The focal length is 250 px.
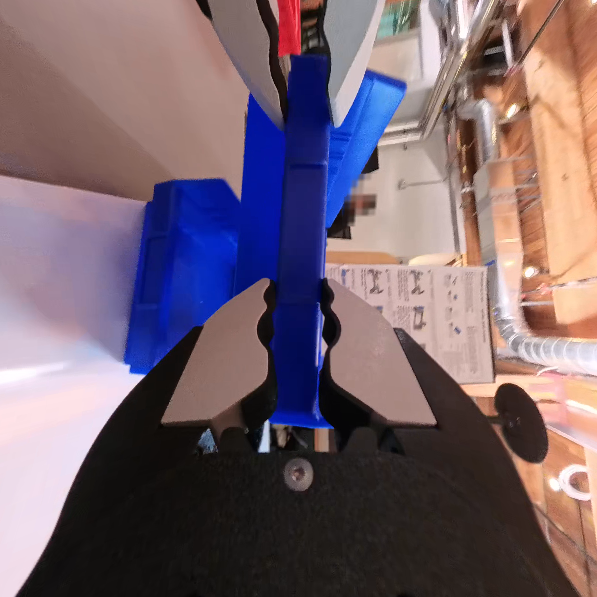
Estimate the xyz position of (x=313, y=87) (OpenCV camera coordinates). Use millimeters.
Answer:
(8, -117, 139)

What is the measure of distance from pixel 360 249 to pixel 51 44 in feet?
16.046

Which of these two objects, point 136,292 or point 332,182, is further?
point 136,292

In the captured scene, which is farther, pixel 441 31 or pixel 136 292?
pixel 441 31

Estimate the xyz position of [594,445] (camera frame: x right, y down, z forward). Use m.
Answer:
(1.737, 0.859, 1.467)

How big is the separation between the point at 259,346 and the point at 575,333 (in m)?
3.595

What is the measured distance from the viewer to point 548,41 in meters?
2.763

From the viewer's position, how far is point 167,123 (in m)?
0.345

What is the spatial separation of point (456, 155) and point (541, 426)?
4263 mm

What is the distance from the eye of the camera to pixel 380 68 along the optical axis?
452.6cm

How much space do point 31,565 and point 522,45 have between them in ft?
16.835

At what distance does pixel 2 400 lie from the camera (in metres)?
0.171

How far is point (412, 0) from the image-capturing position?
14.243ft

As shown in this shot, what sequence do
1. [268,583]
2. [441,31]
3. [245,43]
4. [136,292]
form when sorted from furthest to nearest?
[441,31]
[136,292]
[245,43]
[268,583]

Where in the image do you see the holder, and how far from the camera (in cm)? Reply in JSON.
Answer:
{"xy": [184, 274], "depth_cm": 36.8}

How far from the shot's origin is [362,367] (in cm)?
7.7

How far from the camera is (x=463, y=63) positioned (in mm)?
3356

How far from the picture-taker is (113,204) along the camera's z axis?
0.260 meters
